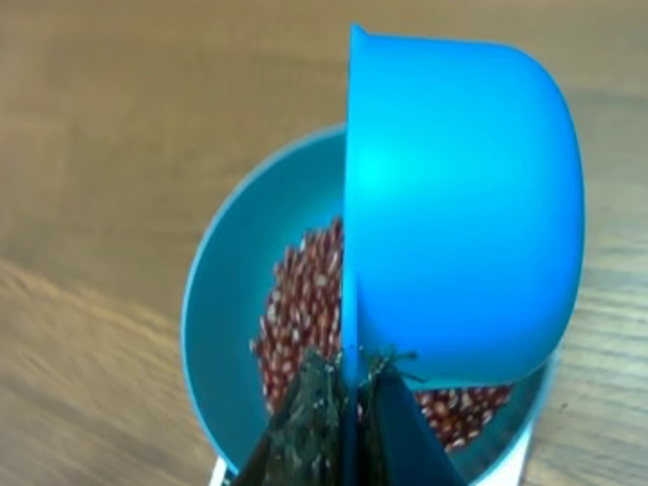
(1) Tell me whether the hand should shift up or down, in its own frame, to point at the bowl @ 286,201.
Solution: Move down.
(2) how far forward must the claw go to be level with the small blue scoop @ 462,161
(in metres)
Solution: Estimated 0.027 metres.
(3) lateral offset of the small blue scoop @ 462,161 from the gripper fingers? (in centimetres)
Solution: That's 1.8 centimetres right.
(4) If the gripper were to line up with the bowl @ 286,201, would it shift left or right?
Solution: left
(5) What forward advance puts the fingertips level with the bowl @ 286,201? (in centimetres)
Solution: About 19.9 centimetres.
